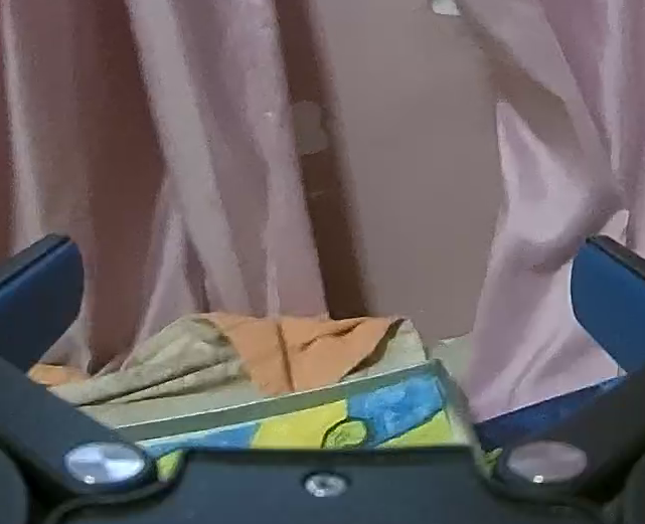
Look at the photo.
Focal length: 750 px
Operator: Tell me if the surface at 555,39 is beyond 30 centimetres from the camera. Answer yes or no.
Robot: yes
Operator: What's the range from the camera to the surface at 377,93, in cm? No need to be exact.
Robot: 70
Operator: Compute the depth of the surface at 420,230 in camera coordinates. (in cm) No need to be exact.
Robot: 72
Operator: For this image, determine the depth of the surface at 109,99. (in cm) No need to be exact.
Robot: 71
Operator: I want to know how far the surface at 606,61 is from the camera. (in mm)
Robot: 534
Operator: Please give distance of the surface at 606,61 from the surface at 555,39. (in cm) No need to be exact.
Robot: 4
